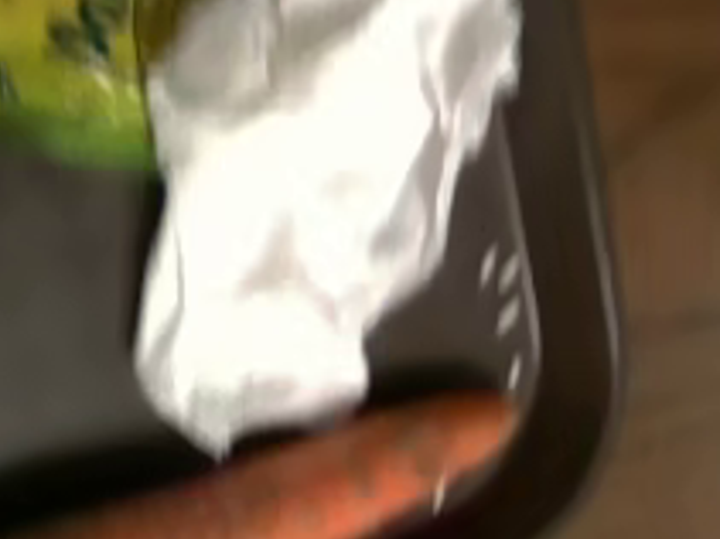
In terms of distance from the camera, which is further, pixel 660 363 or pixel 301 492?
pixel 660 363

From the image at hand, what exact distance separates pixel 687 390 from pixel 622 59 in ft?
0.289

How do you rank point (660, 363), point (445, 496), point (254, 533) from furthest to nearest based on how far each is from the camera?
1. point (660, 363)
2. point (445, 496)
3. point (254, 533)

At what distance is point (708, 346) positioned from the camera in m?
0.306

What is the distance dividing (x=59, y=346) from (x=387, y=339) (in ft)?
0.245

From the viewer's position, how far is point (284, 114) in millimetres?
215

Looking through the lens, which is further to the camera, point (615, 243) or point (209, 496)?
point (615, 243)

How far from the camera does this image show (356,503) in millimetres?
233

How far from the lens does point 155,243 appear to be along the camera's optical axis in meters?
0.217

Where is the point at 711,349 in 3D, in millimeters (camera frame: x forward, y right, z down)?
(307, 89, 21)

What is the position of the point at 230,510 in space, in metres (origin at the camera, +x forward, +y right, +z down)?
(0.216, -0.026, 0.047)

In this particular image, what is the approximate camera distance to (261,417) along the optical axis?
0.768 feet

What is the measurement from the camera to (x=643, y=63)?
0.927 feet

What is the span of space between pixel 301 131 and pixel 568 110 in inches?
3.15

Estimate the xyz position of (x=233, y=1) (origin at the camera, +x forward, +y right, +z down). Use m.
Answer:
(0.208, -0.024, -0.051)

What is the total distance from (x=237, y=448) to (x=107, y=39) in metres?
0.091

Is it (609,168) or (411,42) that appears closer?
(411,42)

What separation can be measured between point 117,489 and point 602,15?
0.158 m

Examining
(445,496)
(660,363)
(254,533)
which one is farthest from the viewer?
(660,363)

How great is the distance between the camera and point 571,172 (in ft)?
0.895

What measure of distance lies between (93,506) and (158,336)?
0.040 metres

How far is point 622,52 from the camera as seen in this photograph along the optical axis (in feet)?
0.916

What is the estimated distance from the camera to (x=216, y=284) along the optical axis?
22.1cm
